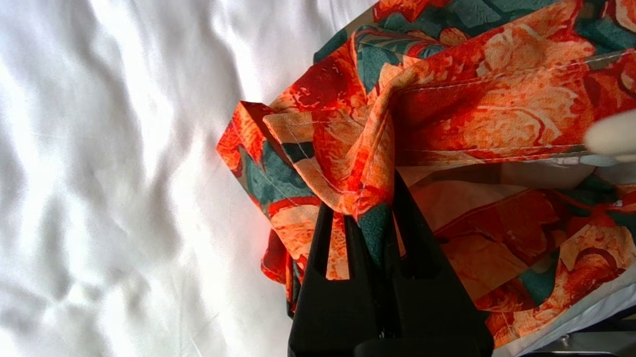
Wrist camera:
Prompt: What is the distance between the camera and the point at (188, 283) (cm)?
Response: It's 23.2 cm away.

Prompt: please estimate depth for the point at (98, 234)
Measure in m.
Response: Its depth is about 0.213 m.

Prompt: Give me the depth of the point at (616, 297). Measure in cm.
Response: About 32.4 cm from the camera.

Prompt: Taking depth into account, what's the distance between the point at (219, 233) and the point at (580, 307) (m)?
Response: roughly 0.312 m

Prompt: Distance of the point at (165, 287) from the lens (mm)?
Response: About 229 mm.

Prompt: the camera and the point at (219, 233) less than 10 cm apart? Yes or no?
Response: No.

